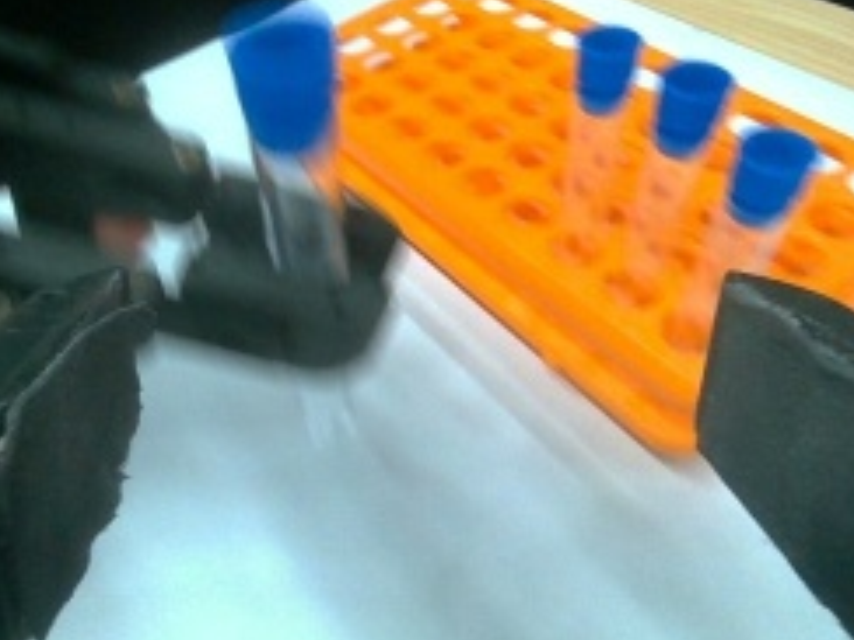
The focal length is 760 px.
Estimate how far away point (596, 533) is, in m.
0.229
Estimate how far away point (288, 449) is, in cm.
26.4
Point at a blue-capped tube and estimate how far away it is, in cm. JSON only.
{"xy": [607, 54], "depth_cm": 18.9}
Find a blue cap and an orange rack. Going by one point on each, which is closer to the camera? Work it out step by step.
Blue cap: pixel (694, 82), depth ≈ 17.3 cm
Orange rack: pixel (460, 57), depth ≈ 33.3 cm
Compare the depths: 17.3 < 33.3
Closer: blue cap
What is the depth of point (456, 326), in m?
0.289
